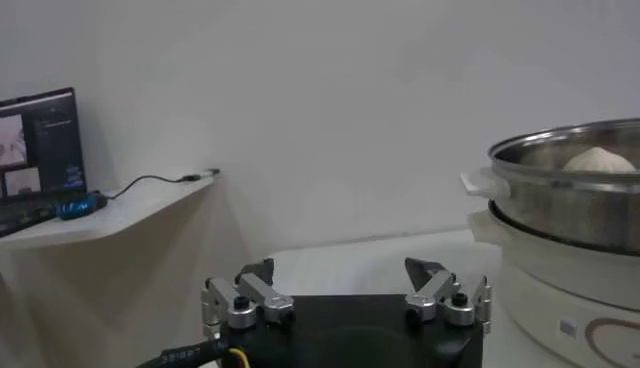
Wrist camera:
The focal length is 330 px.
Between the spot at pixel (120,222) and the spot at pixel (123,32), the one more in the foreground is the spot at pixel (120,222).
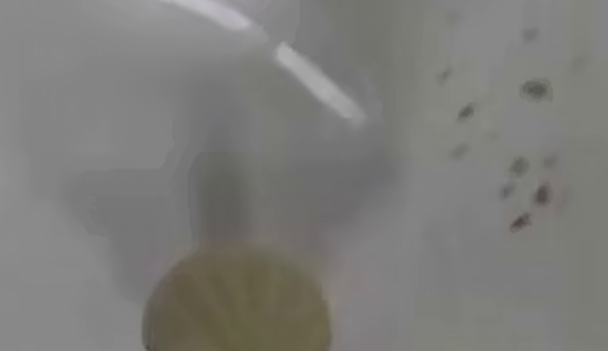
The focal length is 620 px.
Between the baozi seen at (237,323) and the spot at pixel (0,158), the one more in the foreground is the baozi seen at (237,323).
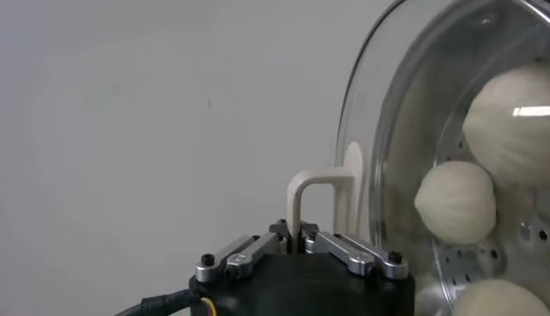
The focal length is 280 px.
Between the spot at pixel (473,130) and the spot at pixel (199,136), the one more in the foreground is the spot at pixel (473,130).
